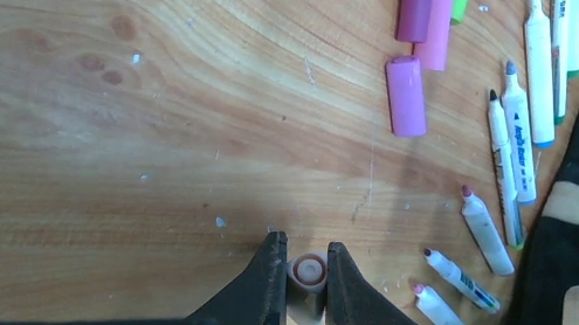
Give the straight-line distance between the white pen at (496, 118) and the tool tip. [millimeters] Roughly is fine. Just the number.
152
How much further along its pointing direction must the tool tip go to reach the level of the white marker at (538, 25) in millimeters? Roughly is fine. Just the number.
156
